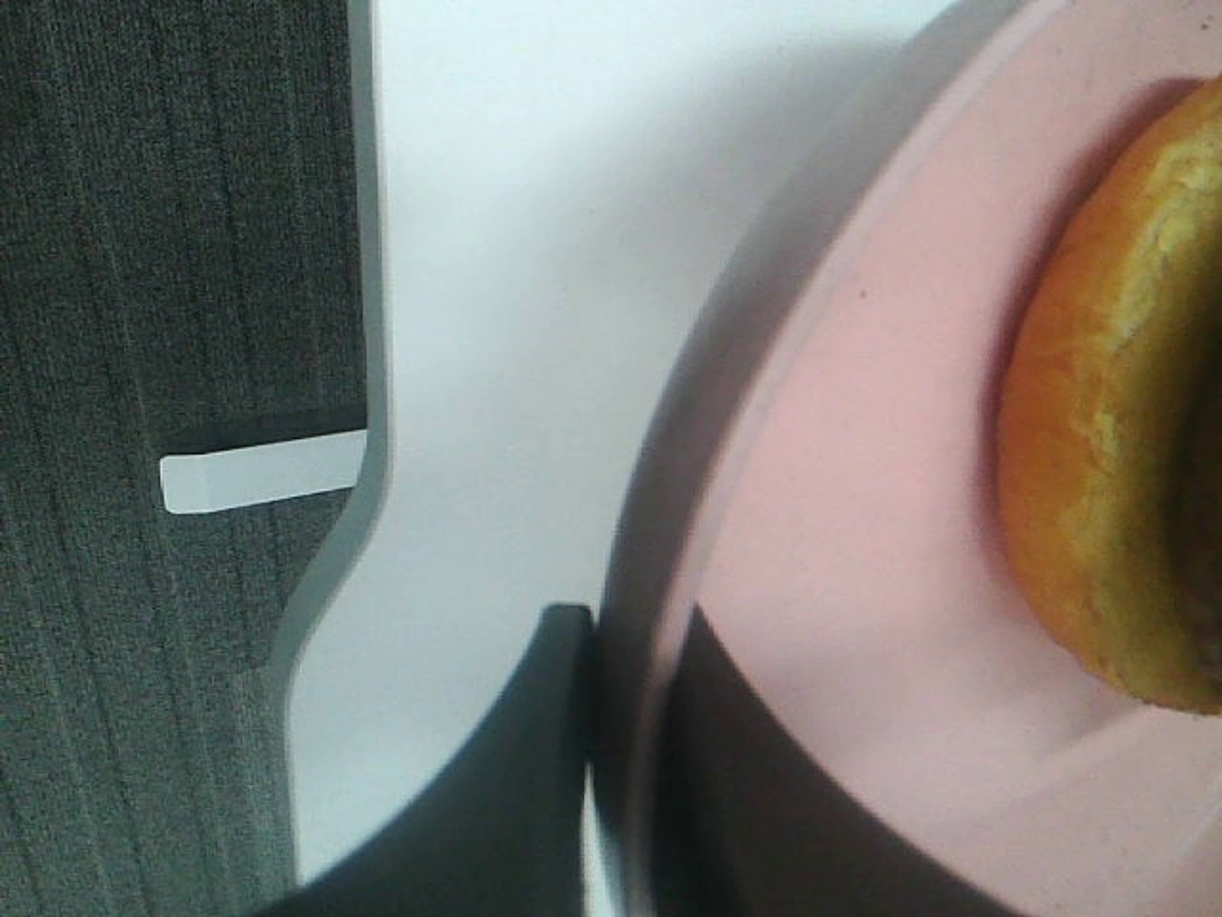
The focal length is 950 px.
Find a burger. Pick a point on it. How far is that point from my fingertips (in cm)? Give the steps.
Where the fingertips would meet: at (613, 669), depth ≈ 12.0 cm
Burger: at (1119, 478), depth ≈ 13.0 cm
Forward = object depth - fingertip depth = 13.0 - 12.0 = 1.0 cm
Right of the fingertips ≈ 6.8 cm
Down from the fingertips ≈ -2.4 cm
Distance = √(forward² + right² + down²) = √(1.0² + 6.8² + (-2.4)²) = 7.3 cm
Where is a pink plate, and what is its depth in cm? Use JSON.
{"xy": [842, 497], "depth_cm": 13.0}
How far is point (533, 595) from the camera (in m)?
0.221
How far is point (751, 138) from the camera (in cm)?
20.5
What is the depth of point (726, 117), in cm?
20.0
